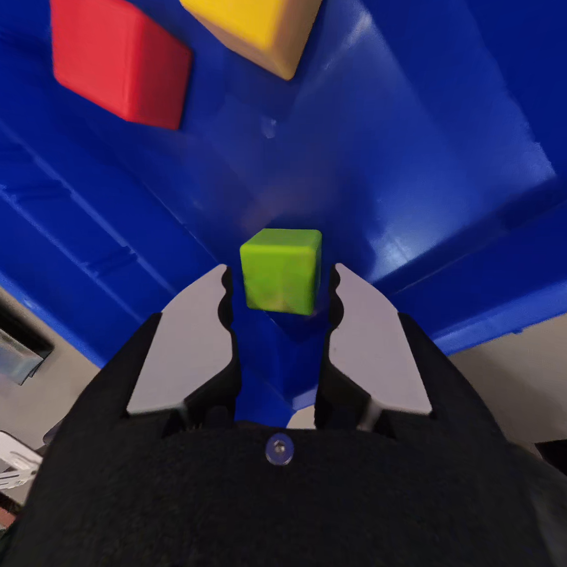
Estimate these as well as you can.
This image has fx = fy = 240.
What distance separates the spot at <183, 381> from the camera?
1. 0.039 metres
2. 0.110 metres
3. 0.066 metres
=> 3
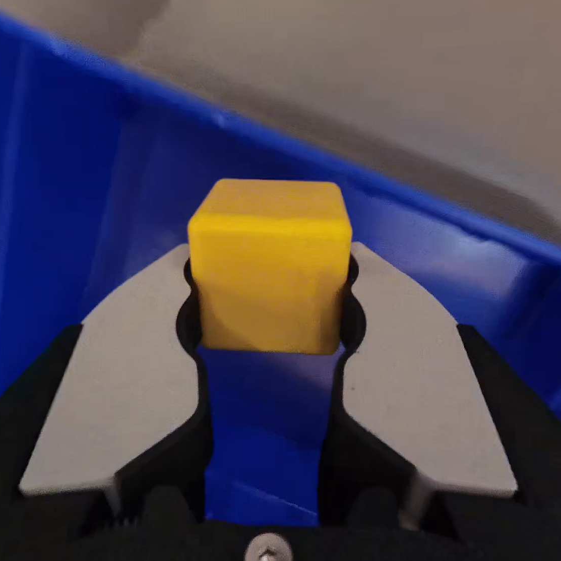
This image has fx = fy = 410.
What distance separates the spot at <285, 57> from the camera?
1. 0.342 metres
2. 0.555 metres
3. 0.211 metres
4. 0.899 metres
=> 3
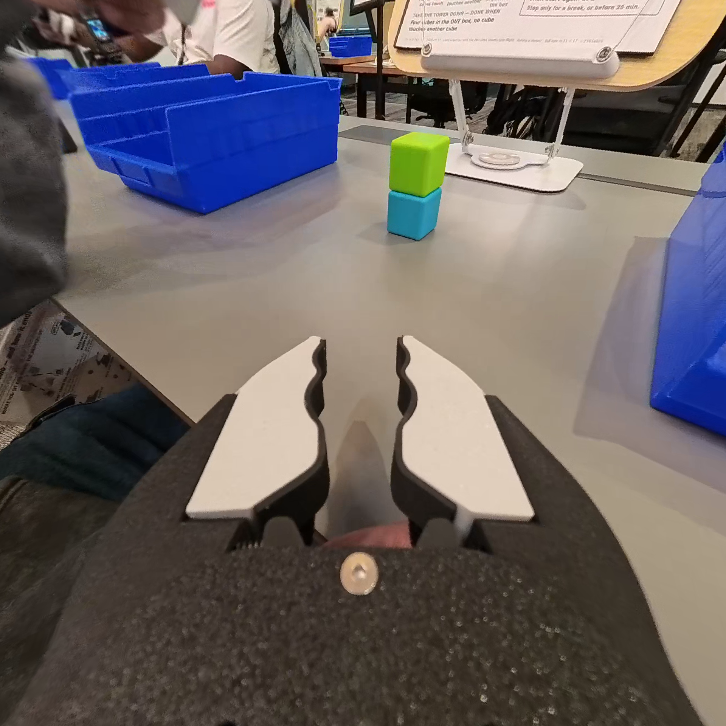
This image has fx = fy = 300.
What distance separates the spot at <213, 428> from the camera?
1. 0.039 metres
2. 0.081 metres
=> 2
